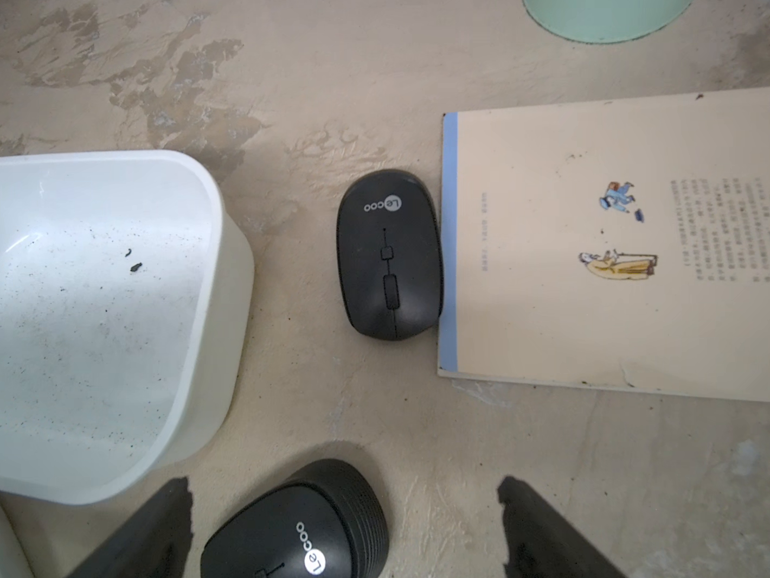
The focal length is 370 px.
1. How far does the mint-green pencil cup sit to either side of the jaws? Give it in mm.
151 millimetres to the right
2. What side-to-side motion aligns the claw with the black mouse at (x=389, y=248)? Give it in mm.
22 millimetres to the right
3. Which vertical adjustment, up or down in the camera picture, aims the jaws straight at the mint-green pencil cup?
up
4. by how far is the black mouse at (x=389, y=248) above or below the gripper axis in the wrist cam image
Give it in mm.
21 millimetres up
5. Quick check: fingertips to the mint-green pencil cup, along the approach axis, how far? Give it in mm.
~212 millimetres
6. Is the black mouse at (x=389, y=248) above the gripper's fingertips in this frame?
yes
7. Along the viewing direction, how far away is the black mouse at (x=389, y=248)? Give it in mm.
~198 millimetres
